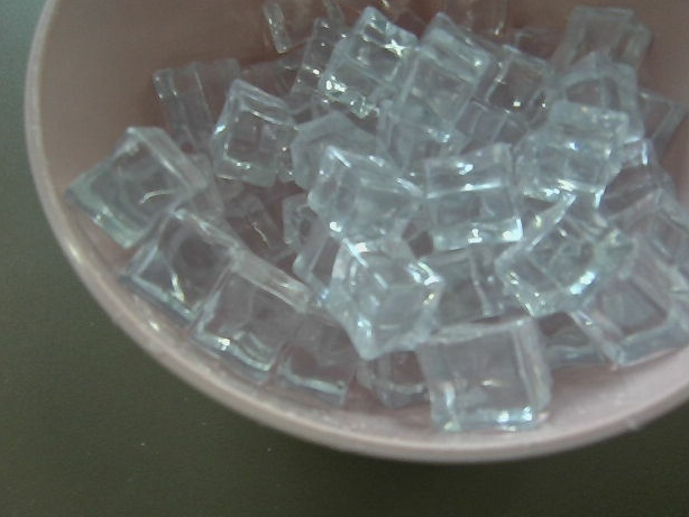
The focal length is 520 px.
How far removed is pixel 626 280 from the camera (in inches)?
5.25

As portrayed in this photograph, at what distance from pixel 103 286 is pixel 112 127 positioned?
6.7cm

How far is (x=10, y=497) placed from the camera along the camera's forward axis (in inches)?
7.28

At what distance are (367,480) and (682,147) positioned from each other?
0.16 meters

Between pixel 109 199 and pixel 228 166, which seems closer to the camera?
pixel 109 199

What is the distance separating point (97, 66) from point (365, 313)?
10.4 centimetres

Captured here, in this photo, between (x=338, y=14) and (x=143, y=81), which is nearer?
(x=143, y=81)

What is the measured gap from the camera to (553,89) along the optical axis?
0.18m

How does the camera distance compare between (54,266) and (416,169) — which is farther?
(54,266)

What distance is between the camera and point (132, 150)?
0.12 meters

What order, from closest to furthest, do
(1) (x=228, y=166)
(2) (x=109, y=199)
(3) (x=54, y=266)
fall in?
(2) (x=109, y=199) < (1) (x=228, y=166) < (3) (x=54, y=266)

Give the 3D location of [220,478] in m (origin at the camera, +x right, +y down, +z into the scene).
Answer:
(-0.045, 0.080, 0.189)

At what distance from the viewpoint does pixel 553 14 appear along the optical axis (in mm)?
195

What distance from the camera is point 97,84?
0.15m

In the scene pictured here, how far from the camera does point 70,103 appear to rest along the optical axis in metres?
0.14

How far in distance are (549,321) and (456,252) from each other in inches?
1.25

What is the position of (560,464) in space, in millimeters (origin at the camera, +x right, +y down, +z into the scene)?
(80, 77, 194)

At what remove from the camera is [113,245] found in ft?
0.41

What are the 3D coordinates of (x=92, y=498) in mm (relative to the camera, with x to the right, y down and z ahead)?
(-90, 86, 186)

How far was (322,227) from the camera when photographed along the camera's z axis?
156 mm

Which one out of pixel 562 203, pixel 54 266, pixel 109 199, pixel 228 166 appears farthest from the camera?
pixel 54 266

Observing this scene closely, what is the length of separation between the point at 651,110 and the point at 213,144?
0.15m

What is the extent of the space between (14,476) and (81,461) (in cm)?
2.4
